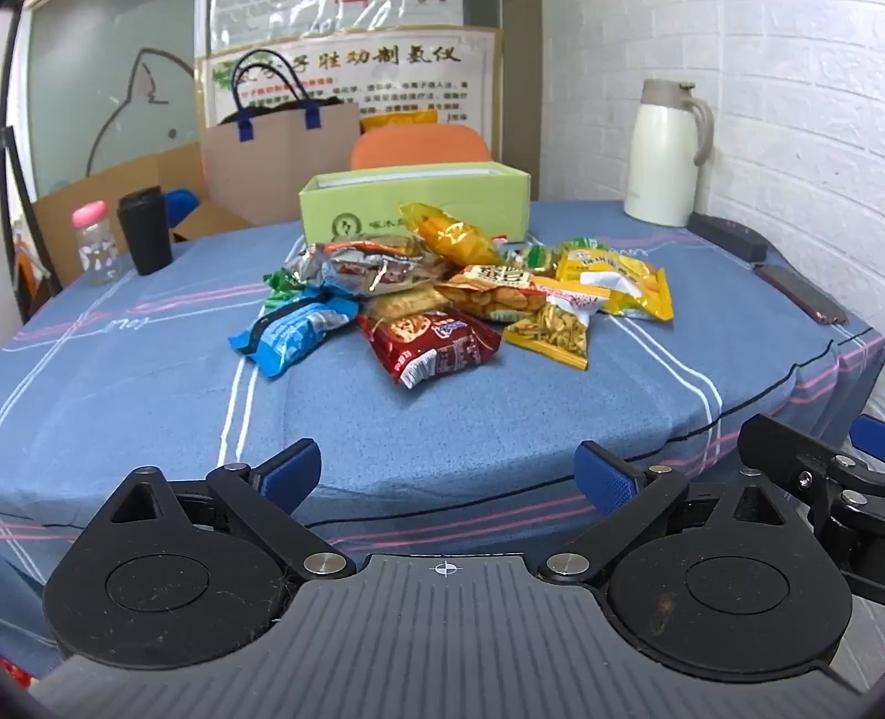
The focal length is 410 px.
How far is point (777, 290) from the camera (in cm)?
40.9
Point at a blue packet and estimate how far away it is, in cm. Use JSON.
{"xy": [293, 332], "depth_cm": 30.0}
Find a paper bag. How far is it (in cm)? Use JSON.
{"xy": [277, 150], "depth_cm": 91.3}
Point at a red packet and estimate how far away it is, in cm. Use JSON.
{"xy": [437, 346], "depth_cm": 27.4}
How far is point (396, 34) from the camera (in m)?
0.99
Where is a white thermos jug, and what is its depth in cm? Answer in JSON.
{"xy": [667, 152], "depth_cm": 57.1}
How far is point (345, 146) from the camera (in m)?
0.97
